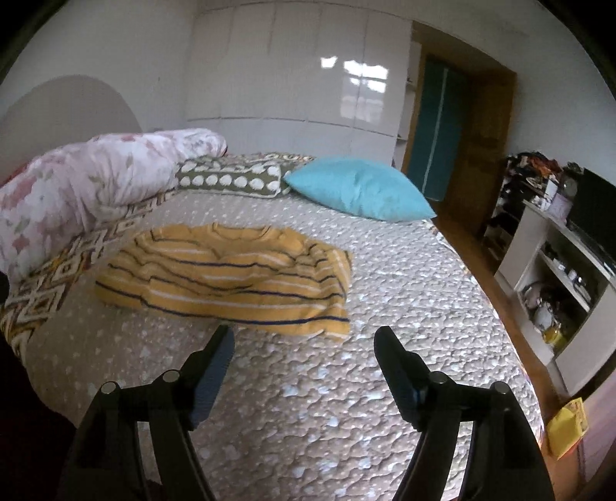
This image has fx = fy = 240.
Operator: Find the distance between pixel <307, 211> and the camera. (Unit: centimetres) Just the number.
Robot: 65.7
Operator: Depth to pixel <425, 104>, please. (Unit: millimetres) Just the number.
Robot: 2276
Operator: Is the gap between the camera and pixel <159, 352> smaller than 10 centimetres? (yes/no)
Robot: no
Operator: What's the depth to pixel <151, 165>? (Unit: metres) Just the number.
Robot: 0.599
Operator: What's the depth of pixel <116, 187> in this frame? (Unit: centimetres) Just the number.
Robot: 49.6
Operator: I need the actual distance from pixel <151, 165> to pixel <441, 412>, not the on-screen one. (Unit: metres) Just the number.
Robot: 0.851
